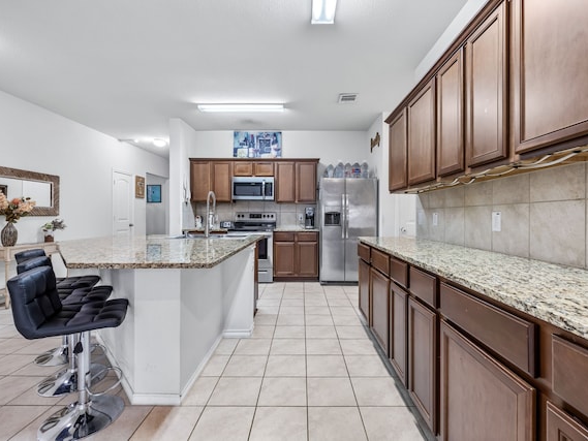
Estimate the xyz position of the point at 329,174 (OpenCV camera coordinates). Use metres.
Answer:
(0.65, -0.85, 5.35)

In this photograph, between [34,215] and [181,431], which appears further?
[34,215]

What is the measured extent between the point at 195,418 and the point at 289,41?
2974mm

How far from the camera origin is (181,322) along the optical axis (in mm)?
1745

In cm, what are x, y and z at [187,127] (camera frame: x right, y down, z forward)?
(-185, -162, 518)

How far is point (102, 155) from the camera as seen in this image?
5845 millimetres

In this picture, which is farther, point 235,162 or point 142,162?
point 142,162

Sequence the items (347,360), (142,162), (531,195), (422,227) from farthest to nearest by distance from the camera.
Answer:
(142,162)
(422,227)
(347,360)
(531,195)

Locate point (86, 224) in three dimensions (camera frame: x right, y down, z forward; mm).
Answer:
(-3706, 73, 5372)

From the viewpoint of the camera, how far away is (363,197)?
15.2ft

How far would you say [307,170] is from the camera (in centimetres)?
526

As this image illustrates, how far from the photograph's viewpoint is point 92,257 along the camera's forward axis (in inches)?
66.0

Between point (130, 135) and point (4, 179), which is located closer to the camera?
point (4, 179)

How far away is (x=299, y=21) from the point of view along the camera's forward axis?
241cm

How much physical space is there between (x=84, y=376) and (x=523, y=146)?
2383mm

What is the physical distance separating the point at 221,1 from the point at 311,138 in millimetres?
3366

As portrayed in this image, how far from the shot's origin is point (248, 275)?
9.20 feet

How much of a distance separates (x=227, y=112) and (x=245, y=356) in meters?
3.47

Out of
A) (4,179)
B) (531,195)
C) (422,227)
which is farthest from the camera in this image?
(4,179)

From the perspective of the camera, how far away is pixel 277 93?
3826 millimetres

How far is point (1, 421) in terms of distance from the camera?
1649 mm

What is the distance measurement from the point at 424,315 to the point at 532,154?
2.83 feet

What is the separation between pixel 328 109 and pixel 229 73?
1.62 m
